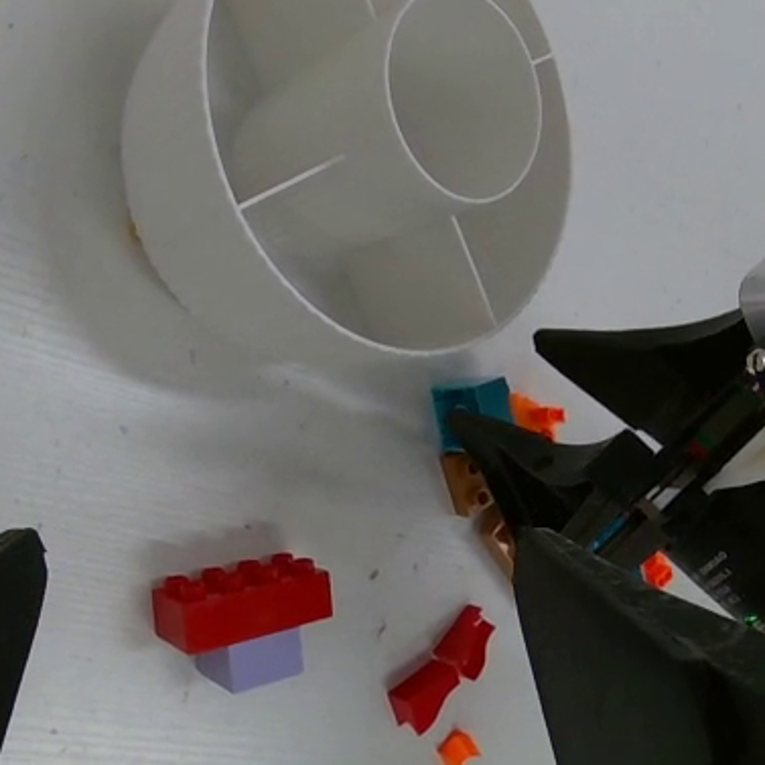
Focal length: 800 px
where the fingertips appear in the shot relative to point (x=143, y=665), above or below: above
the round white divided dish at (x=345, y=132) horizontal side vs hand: right
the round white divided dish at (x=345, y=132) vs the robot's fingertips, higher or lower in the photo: higher
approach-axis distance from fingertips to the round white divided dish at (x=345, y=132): 0.138 m
